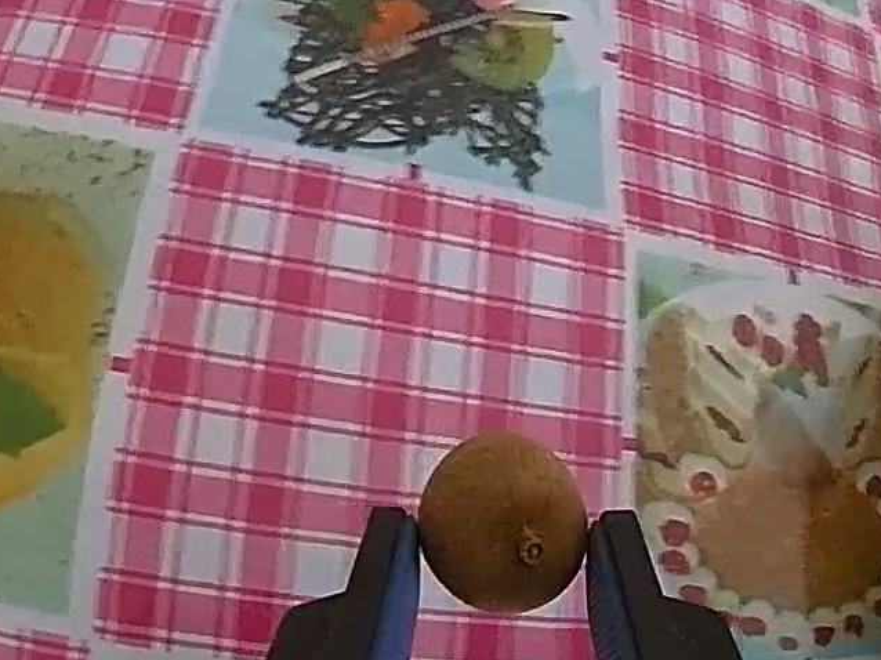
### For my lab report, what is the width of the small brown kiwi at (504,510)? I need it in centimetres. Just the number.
2.3

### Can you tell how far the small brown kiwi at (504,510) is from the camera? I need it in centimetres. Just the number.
11.3

